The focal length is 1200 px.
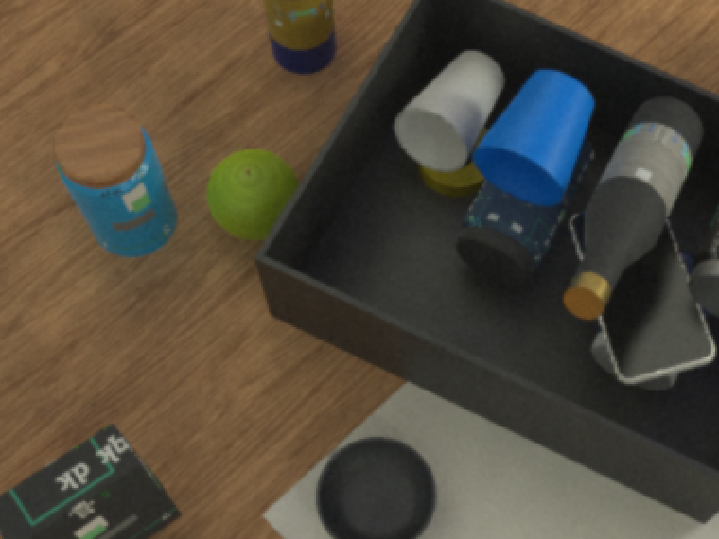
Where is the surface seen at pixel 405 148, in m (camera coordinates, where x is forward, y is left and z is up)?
(1.044, -0.041, 0.105)

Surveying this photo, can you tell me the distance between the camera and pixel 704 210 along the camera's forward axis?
105.2 centimetres

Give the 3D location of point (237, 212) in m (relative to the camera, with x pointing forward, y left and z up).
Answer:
(1.006, 0.099, 0.046)

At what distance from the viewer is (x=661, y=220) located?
894 millimetres

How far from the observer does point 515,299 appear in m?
1.025

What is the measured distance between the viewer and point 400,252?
104.6 centimetres

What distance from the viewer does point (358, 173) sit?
3.508 ft

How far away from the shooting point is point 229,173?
3.313ft

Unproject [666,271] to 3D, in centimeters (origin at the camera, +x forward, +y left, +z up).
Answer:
(93.6, -24.4, -0.1)

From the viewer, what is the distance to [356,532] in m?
0.948

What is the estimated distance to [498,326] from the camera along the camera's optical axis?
1016mm

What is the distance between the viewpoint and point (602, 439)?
888 millimetres
